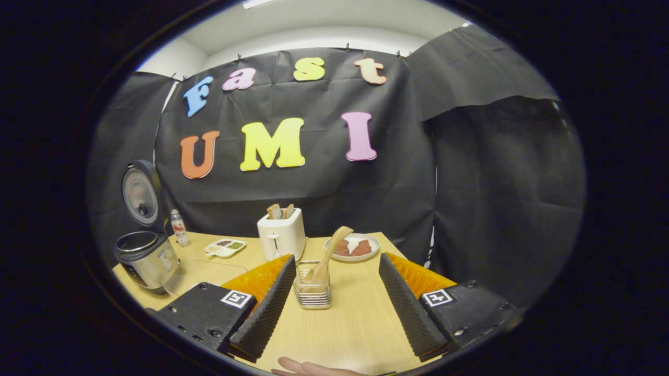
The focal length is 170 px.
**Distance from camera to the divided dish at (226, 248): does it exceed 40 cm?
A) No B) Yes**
B)

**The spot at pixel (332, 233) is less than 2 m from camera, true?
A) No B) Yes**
B)

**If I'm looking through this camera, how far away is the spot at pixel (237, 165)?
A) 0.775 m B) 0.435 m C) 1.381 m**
A)

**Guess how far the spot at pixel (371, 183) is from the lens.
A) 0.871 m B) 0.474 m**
A)

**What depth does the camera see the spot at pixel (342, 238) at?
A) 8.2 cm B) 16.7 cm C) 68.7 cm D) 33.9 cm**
D)

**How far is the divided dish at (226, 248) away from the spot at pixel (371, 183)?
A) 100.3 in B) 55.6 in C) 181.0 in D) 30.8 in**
D)

